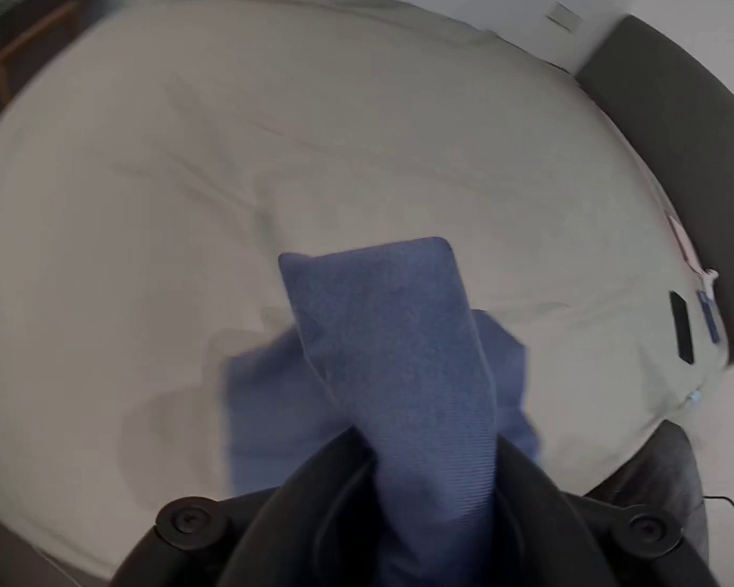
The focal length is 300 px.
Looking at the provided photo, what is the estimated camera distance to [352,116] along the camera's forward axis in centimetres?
37.0

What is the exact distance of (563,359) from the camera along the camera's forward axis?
30.1 centimetres

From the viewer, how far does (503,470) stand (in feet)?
0.222

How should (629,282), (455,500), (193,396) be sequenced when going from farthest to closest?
(629,282) > (193,396) > (455,500)

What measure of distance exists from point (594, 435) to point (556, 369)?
110mm

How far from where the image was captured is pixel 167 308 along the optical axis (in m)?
0.215

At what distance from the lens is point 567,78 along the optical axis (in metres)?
1.010

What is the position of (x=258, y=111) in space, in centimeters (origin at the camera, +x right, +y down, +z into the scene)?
(-15.0, -23.0, 33.2)

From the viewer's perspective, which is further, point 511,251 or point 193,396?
point 511,251

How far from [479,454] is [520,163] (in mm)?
515

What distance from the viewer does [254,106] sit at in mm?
335

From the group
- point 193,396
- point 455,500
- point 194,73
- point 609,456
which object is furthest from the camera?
point 194,73

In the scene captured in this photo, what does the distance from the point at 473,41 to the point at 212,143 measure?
1.022 meters

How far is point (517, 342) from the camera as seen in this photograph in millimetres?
290

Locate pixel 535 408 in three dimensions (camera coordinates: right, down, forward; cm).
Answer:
(17.1, 12.4, 26.6)

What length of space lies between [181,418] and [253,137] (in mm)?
297

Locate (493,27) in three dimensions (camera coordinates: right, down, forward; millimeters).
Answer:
(483, -1147, 868)

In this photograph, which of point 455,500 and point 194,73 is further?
point 194,73

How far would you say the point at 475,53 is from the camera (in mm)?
694

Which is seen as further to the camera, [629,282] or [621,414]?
[629,282]

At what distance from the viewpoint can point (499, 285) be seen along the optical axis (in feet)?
1.029

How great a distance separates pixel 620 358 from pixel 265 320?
0.471 metres

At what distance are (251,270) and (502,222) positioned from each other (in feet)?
1.008
